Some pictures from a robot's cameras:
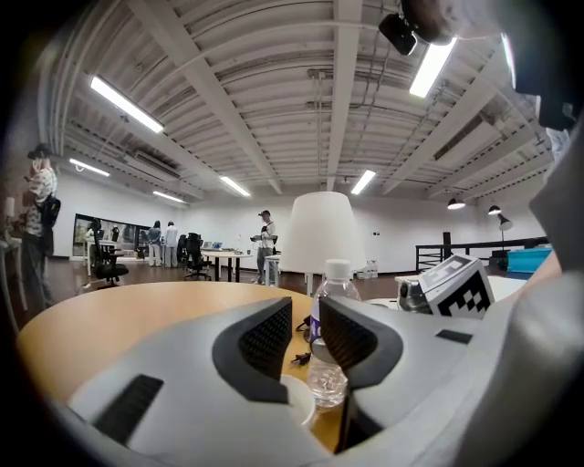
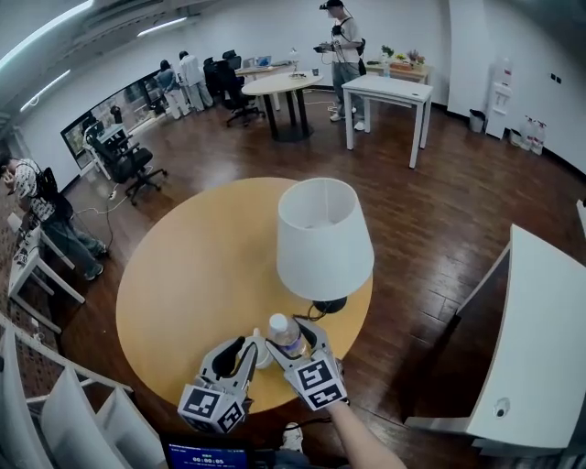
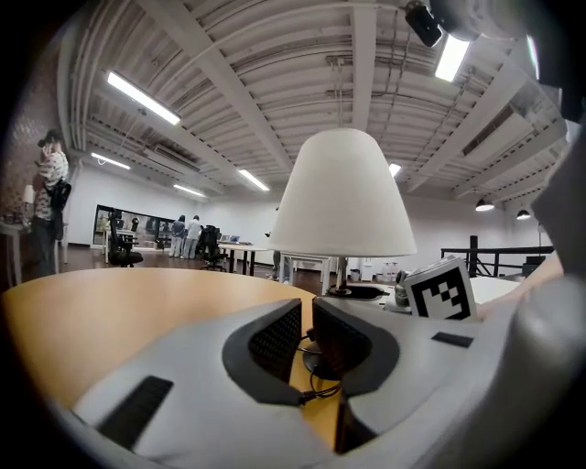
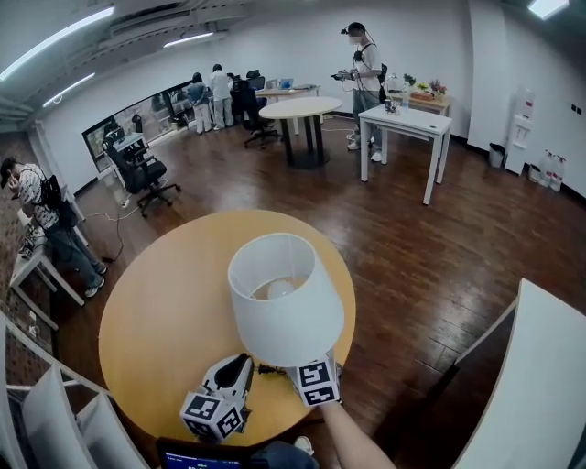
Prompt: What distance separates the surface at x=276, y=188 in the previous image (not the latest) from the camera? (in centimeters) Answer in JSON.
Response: {"value_cm": 423}

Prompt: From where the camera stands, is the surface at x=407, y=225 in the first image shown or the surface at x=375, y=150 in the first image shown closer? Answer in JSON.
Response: {"value": "surface at x=375, y=150 in the first image shown"}

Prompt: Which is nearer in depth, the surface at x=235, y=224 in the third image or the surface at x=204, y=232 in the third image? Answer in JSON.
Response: {"value": "surface at x=204, y=232 in the third image"}

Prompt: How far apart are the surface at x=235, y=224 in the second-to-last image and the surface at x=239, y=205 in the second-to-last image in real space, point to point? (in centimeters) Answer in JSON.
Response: {"value_cm": 67}

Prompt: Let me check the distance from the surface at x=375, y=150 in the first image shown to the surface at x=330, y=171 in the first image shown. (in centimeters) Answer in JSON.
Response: {"value_cm": 102}

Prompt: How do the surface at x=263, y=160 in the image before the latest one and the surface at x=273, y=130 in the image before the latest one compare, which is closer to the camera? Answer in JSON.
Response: {"value": "surface at x=273, y=130 in the image before the latest one"}

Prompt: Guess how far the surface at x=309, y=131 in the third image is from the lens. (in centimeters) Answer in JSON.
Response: {"value_cm": 211}

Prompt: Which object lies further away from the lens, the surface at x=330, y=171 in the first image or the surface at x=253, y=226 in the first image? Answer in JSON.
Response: {"value": "surface at x=253, y=226 in the first image"}

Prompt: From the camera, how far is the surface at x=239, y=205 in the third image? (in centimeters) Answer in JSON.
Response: {"value_cm": 438}

